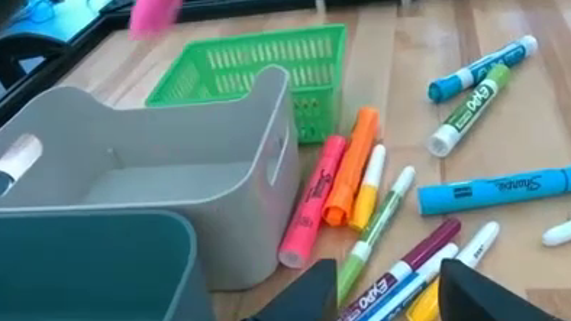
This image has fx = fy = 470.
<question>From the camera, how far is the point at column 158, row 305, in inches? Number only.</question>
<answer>10.5</answer>
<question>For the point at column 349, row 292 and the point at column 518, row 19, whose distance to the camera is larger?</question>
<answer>point at column 518, row 19</answer>
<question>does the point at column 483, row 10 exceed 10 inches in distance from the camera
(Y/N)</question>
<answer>Y</answer>
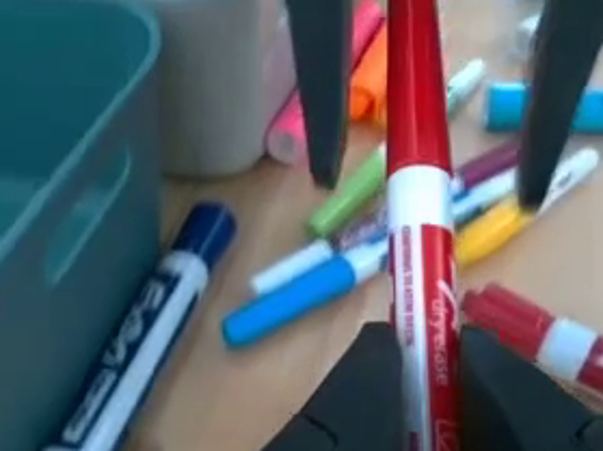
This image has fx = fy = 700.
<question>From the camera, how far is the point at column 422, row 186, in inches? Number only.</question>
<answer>4.4</answer>
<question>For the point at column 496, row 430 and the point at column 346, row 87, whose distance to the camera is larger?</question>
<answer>point at column 346, row 87</answer>
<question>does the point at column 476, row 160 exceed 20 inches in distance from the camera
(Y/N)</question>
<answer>N</answer>
